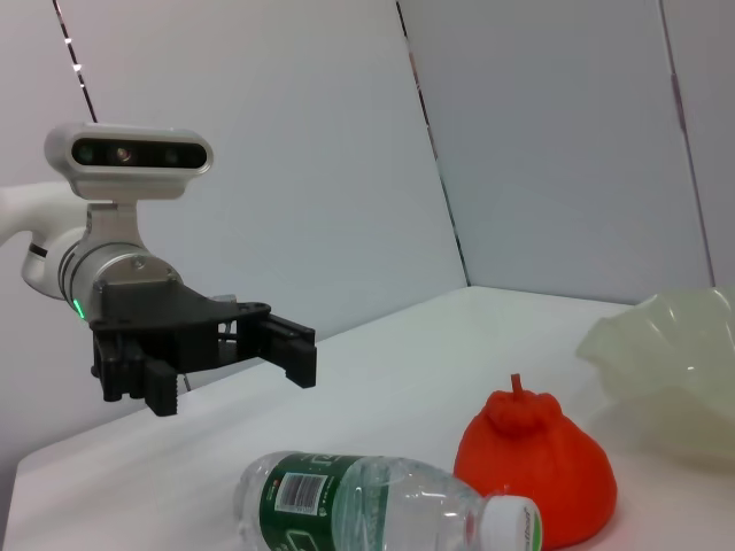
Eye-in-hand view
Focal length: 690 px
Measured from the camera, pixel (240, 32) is 825 millimeters away.
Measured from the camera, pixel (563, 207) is 745 millimeters away.
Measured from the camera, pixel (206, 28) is 810 millimeters away.
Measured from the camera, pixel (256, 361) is 864 millimeters away.
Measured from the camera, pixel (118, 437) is 734 millimeters away.
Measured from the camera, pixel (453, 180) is 922 millimeters away.
